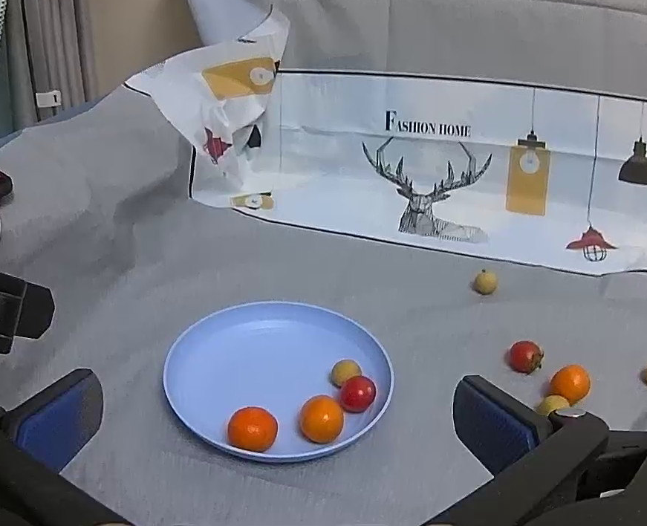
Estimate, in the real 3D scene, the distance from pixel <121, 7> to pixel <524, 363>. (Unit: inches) 41.6 in.
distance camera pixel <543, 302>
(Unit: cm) 59.4 cm.
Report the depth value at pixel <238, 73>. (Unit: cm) 77.7 cm.
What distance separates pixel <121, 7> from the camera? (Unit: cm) 105.7 cm.
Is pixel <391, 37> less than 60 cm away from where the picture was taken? No.
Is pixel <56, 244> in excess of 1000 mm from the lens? No.
